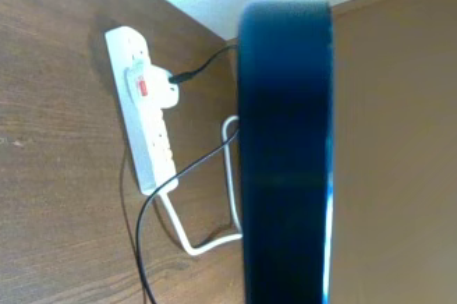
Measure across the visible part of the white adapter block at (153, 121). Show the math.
Actual size: about 19.0 cm
Endpoints: (133, 30), (167, 179)
Apparent size = sqrt((167 - 133)^2 + (179 - 30)^2) = 153 px
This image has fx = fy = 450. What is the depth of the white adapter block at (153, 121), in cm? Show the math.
Distance from the camera = focal length * actual size / apparent size = 450 * 19.0 / 153 = 55.9 cm
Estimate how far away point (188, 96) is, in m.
0.75
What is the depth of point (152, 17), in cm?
67.8
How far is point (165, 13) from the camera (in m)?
0.72
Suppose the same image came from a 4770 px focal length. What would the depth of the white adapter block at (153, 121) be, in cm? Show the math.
Distance from the camera = focal length * actual size / apparent size = 4770 * 19.0 / 153 = 592.4 cm
